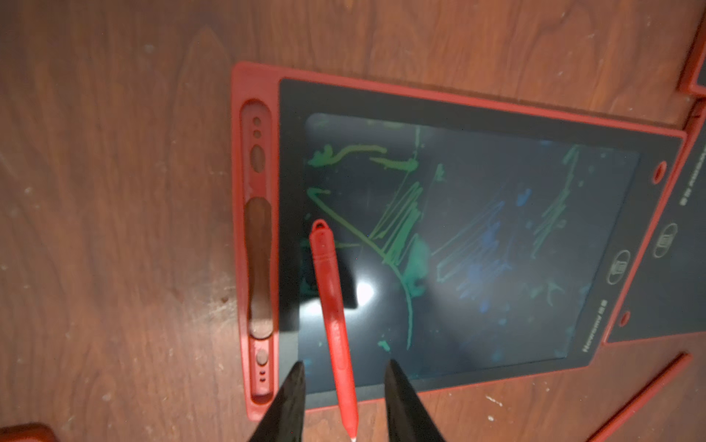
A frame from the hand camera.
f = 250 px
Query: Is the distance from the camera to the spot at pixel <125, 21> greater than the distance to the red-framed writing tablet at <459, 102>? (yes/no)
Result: No
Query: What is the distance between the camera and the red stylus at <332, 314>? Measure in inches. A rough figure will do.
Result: 4 inches
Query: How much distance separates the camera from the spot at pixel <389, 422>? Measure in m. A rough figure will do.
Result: 0.09 metres
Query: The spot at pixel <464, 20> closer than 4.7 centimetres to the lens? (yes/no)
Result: No
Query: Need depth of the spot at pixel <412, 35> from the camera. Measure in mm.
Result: 90 millimetres
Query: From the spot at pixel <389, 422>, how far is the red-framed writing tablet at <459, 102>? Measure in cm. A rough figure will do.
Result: 12 centimetres
